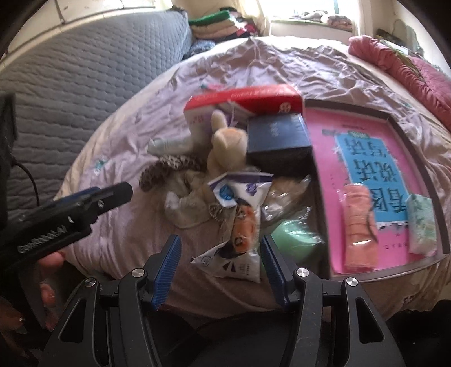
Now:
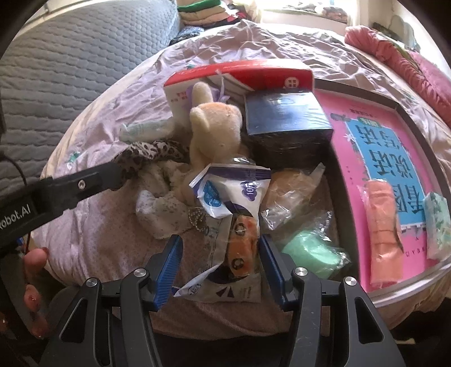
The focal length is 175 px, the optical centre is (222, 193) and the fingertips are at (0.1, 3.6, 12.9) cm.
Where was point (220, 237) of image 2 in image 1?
[229, 221]
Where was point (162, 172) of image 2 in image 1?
[184, 178]
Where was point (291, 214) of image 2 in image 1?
[284, 210]
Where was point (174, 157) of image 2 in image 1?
[192, 167]
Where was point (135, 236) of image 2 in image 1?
[161, 227]
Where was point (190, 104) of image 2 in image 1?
[208, 128]
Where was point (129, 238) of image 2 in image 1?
[155, 229]
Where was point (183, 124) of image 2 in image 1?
[199, 141]
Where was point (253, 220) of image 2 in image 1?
[252, 210]
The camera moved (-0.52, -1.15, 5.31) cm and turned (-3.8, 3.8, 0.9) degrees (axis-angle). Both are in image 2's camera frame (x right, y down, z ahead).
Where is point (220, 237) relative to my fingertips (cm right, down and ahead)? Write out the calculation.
Match in image 1: (229, 221)
Lens distortion: small
Without the rotation = (229, 221) rotated by (3.8, -3.8, -0.9) degrees = (218, 209)
Disparity in y = 209 - 237 = -28 px
Pixels from centre = 209 - 193 = 16 px
Depth = (focal length * move down - pixels from centre * move ahead) / disparity = (175 * (-1.15) - 16 * 5.31) / (-28) = (-201.25 - 84.96) / (-28) = -286.21 / (-28) = 10.2 cm
Right of the camera = (x - centre x) * depth / focal length = (220 - 222) * 10.2 / 175 = -0.1 cm
Down from the camera = (y - centre y) * depth / focal length = (237 - 193) * 10.2 / 175 = 2.6 cm
From the fingertips = (right, down, depth) - fingertips = (-0.1, 2.6, 10.2) - (0.1, 3.6, 12.9) = (-0.2, -1.0, -2.7) cm
Would closing now pinch that exact spot? maybe
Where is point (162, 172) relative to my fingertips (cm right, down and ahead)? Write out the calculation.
Match in image 1: (184, 178)
Lens distortion: small
Without the rotation = (184, 178) rotated by (3.8, -3.8, -0.9) degrees = (171, 167)
Disparity in x = 171 - 162 = 9 px, too small to triangulate
Depth: about 16.6 cm
Right of the camera: about -5.9 cm
Down from the camera: about -2.1 cm
From the fingertips = (right, down, depth) - fingertips = (-5.9, -2.1, 16.6) - (0.1, 3.6, 12.9) = (-6.0, -5.7, 3.7) cm
Would closing now pinch that exact spot? no
